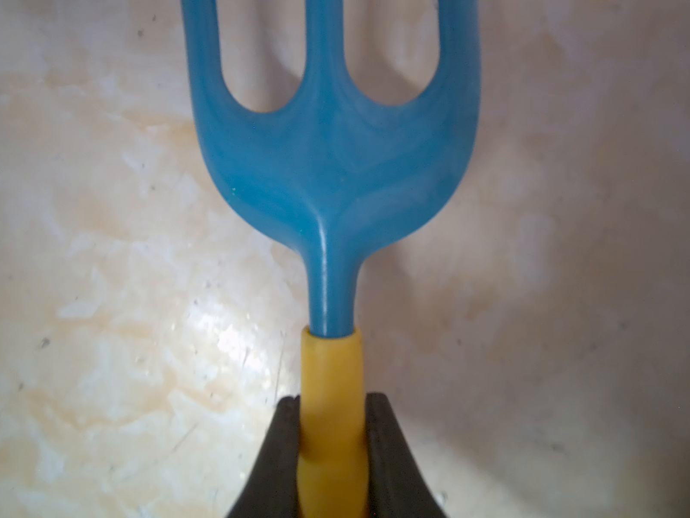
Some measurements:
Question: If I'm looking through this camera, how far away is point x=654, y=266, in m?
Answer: about 0.102 m

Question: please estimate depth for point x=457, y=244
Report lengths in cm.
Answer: about 10.4 cm

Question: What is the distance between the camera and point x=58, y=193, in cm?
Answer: about 10.8 cm

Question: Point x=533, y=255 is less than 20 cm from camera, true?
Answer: yes

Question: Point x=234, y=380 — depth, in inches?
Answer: about 4.4 in

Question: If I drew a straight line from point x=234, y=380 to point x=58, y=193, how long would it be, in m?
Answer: about 0.098 m

